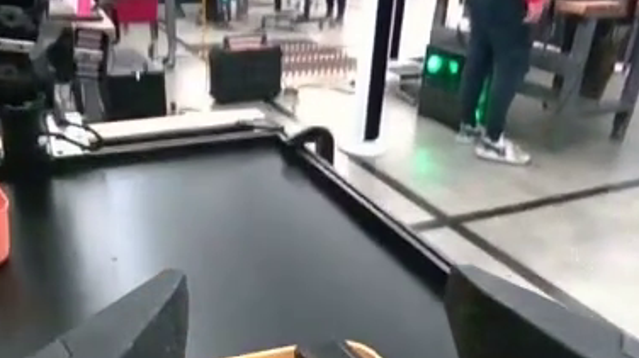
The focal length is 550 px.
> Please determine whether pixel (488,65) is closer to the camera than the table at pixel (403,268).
No
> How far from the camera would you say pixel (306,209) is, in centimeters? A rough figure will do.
73 centimeters
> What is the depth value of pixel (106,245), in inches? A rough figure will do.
24 inches
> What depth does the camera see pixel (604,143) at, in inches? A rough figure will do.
152 inches
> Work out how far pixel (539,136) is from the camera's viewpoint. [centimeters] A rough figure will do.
389 centimeters
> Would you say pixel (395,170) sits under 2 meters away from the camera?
No
